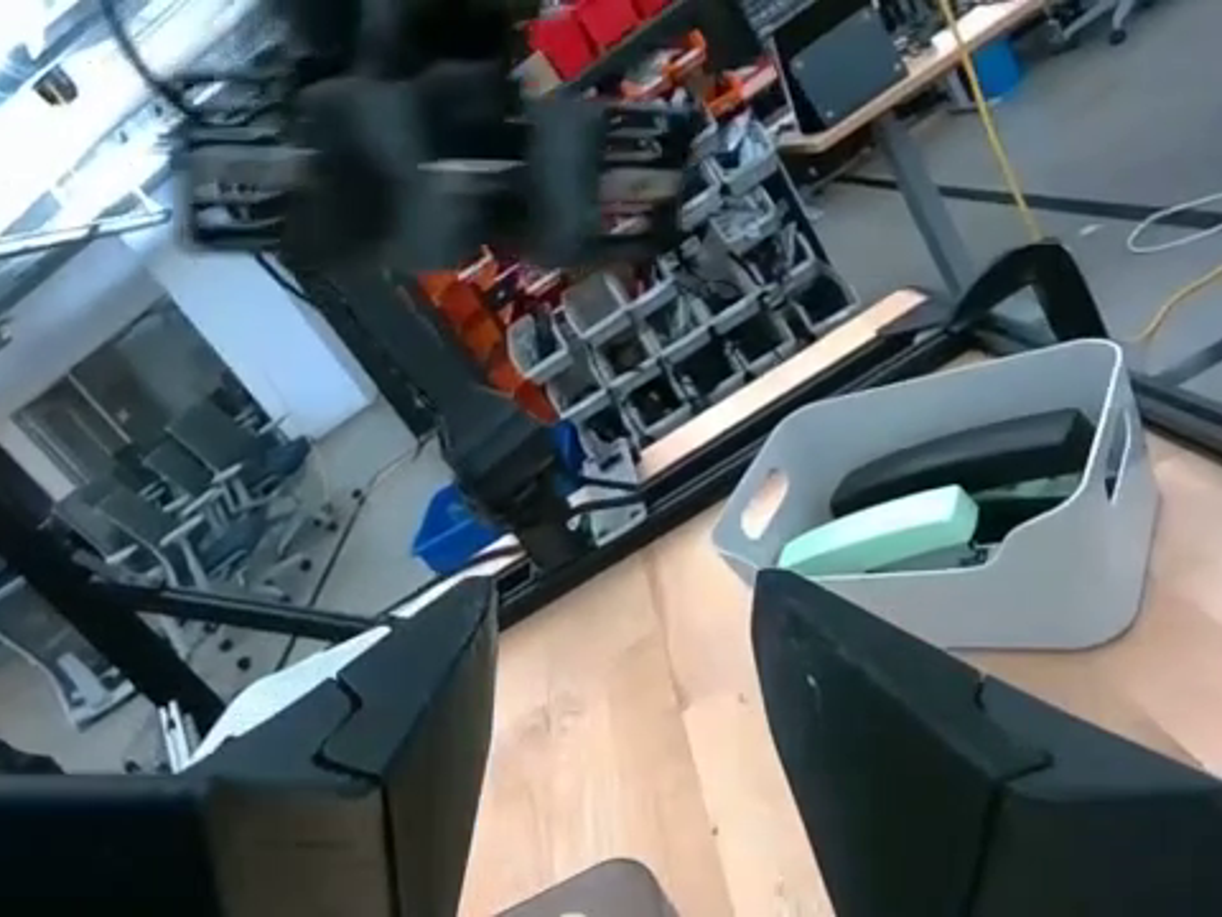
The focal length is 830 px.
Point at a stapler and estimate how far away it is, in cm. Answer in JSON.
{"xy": [884, 531], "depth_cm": 43.0}
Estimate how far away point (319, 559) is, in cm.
426.4
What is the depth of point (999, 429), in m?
0.426
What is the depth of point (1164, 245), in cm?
221.3
